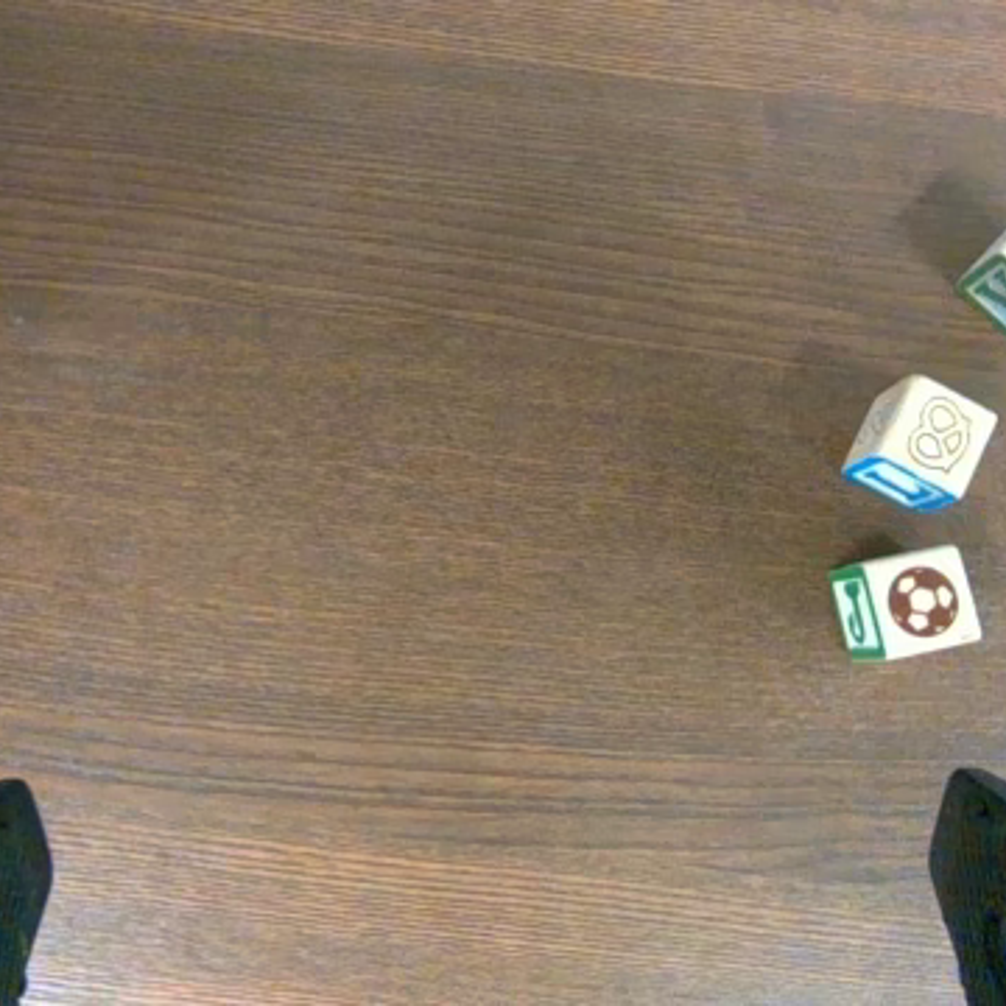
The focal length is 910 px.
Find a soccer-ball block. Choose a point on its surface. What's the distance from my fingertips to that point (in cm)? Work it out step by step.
Where the fingertips would meet: pixel (487, 826), depth: about 9.5 cm
Soccer-ball block: pixel (906, 613), depth: about 27.3 cm
Forward = object depth - fingertip depth = 27.3 - 9.5 = 17.8 cm
Right of the fingertips: about 12.5 cm
Down from the fingertips: about -0.1 cm
Total distance = sqrt(forward^2 + right^2 + down^2) = sqrt(17.8^2 + 12.5^2 + (-0.1)^2) = 21.8 cm
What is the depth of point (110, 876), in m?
0.29
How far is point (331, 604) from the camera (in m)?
0.30
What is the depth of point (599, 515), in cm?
30.8
